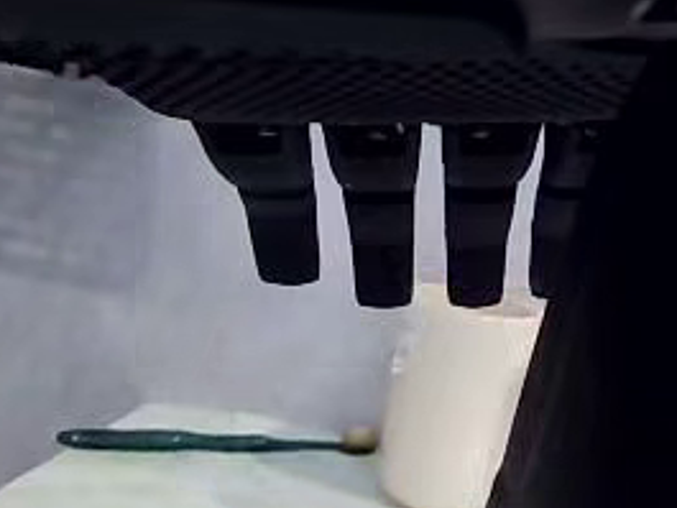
Operator: Give me the range from the camera to the spot at pixel (484, 493). In metres, please. Digits only.
Robot: 0.459
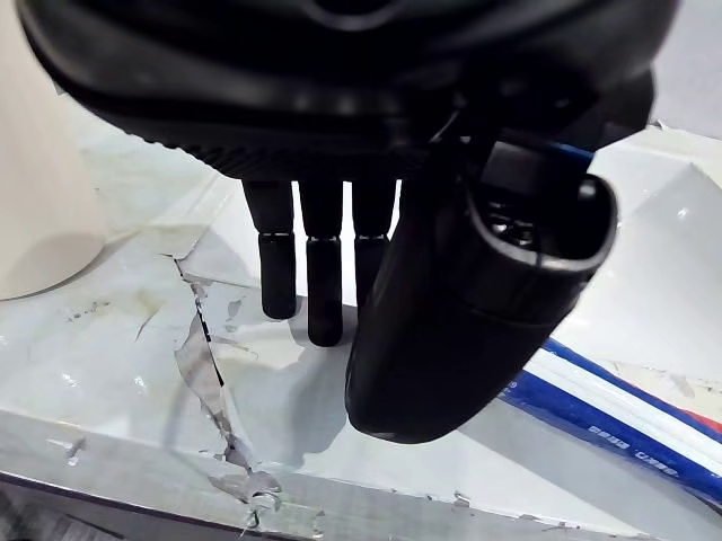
Operator: Give me the range from the camera to the spot at pixel (20, 91). In metres, please. Digits only.
Robot: 0.127
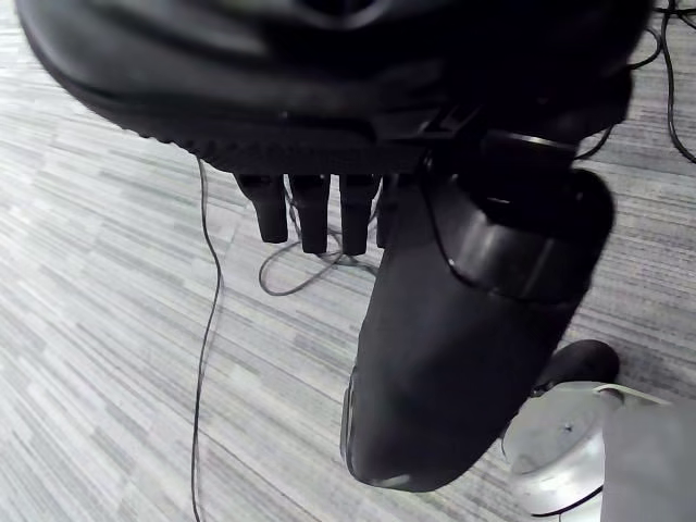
Operator: Give me the range from the camera to the spot at pixel (64, 264). In metres, please. Digits only.
Robot: 1.051
